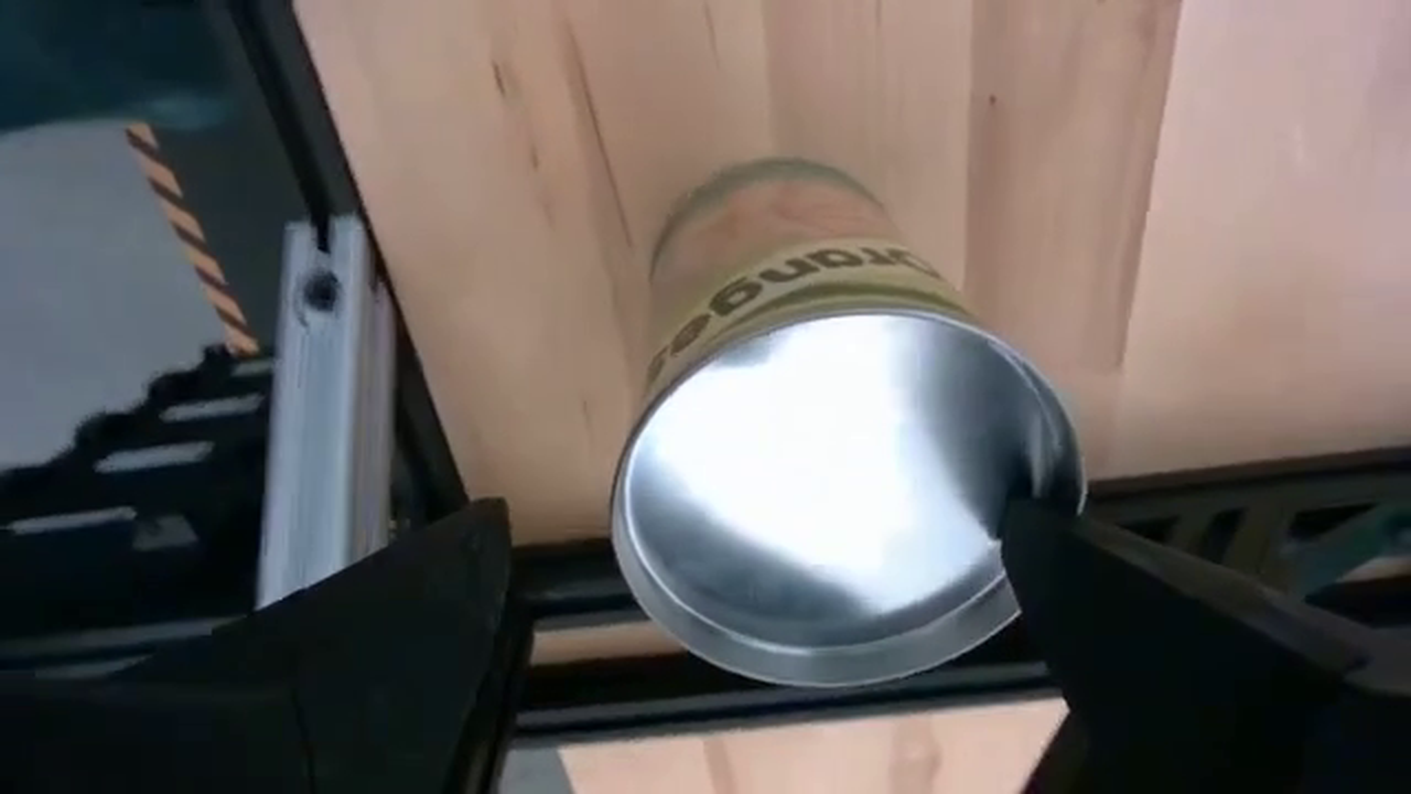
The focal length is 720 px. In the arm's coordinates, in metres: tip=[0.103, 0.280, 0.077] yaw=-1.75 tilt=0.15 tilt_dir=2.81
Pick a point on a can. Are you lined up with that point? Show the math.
Can: pixel (849, 426)
Going straight down, the gripper lands at: (766, 500)
Gap right in the image ≈ 0.012 m
Gap up in the image ≈ 0.013 m
Image right, in the arm's axes = (cos(yaw), sin(yaw)) = (cos(-1.75), sin(-1.75)) = (-0.178, -0.984)
Image up, in the arm's axes = (-sin(yaw), cos(yaw)) = (0.984, -0.178)
Move = gap right × image right + gap up × image up = 0.012 × (-0.178, -0.984) + 0.013 × (0.984, -0.178) = (0.011, -0.014) m
Goal = tip + move = (0.103, 0.280) + (0.011, -0.014) = (0.114, 0.266) m
Length of the move = √(0.011² + (-0.014)²) = 0.018 m
Lined up (within 0.02 m)? 0.018 < 0.02, so yes
